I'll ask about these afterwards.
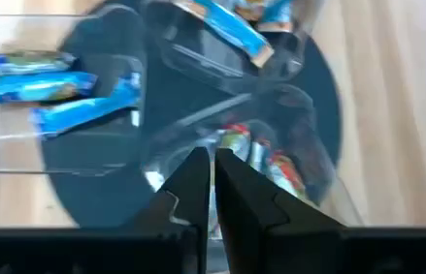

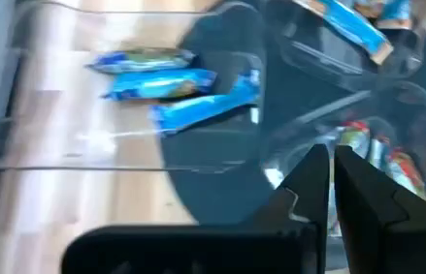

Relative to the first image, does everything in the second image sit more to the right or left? Right
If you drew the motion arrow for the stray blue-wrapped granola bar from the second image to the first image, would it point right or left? Left
